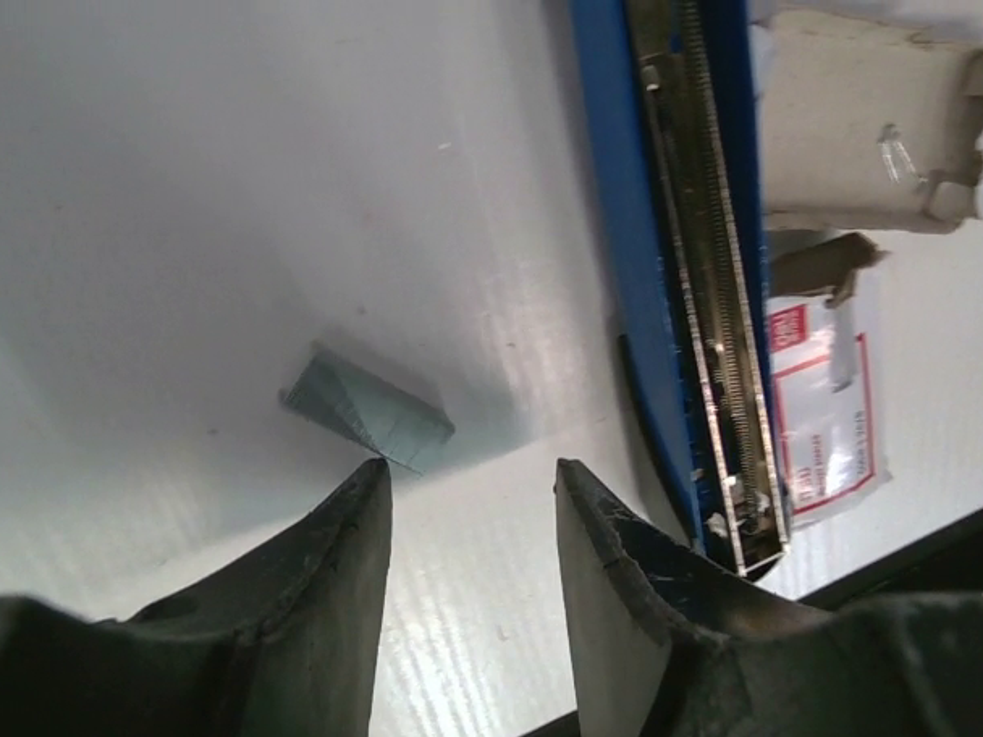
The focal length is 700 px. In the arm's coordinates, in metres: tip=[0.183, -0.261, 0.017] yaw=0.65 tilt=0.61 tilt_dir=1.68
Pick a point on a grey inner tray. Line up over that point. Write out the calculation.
Grey inner tray: pixel (878, 123)
Spot straight below the gripper: (458, 455)
Gap right in the picture ≈ 0.103 m
Gap up in the picture ≈ 0.070 m
Picture right, in the arm's axes = (cos(yaw), sin(yaw)) = (cos(0.65), sin(0.65)) = (0.796, 0.605)
Picture up, in the arm's axes = (-sin(yaw), cos(yaw)) = (-0.605, 0.796)
Move = gap right * picture right + gap up * picture up = 0.103 * (0.796, 0.605) + 0.070 * (-0.605, 0.796) = (0.040, 0.118) m
New position = tip + move = (0.183, -0.261) + (0.040, 0.118) = (0.223, -0.143) m
Distance to move = sqrt(0.040^2 + 0.118^2) = 0.125 m
Lined up to begin with (within 0.02 m)? 0.125 >= 0.02, so no
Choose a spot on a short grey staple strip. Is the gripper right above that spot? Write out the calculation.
Short grey staple strip: pixel (369, 408)
Spot straight below the gripper: (458, 455)
Gap right in the picture ≈ -0.019 m
Gap up in the picture ≈ 0.015 m
Picture right, in the arm's axes = (cos(yaw), sin(yaw)) = (cos(0.65), sin(0.65)) = (0.796, 0.605)
Picture up, in the arm's axes = (-sin(yaw), cos(yaw)) = (-0.605, 0.796)
Move = gap right * picture right + gap up * picture up = -0.019 * (0.796, 0.605) + 0.015 * (-0.605, 0.796) = (-0.024, 0.000) m
New position = tip + move = (0.183, -0.261) + (-0.024, 0.000) = (0.159, -0.261) m
Distance to move = sqrt((-0.024)^2 + 0.000^2) = 0.024 m
Lined up (within 0.02 m)? 0.024 >= 0.02, so no
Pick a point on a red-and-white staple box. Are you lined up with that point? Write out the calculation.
Red-and-white staple box: pixel (822, 404)
Spot straight below the gripper: (458, 455)
Gap right in the picture ≈ 0.085 m
Gap up in the picture ≈ 0.007 m
Picture right, in the arm's axes = (cos(yaw), sin(yaw)) = (cos(0.65), sin(0.65)) = (0.796, 0.605)
Picture up, in the arm's axes = (-sin(yaw), cos(yaw)) = (-0.605, 0.796)
Move = gap right * picture right + gap up * picture up = 0.085 * (0.796, 0.605) + 0.007 * (-0.605, 0.796) = (0.063, 0.057) m
New position = tip + move = (0.183, -0.261) + (0.063, 0.057) = (0.246, -0.204) m
Distance to move = sqrt(0.063^2 + 0.057^2) = 0.085 m
Lined up (within 0.02 m)? 0.085 >= 0.02, so no
